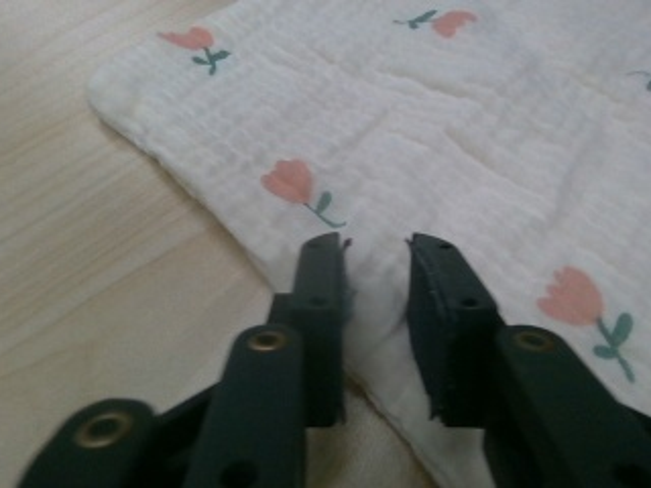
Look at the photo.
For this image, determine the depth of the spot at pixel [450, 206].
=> ~4.2 inches
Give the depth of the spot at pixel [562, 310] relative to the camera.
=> ~3.6 inches
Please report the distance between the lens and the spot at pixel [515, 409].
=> ~2.4 inches
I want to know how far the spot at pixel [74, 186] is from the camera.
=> ~5.2 inches
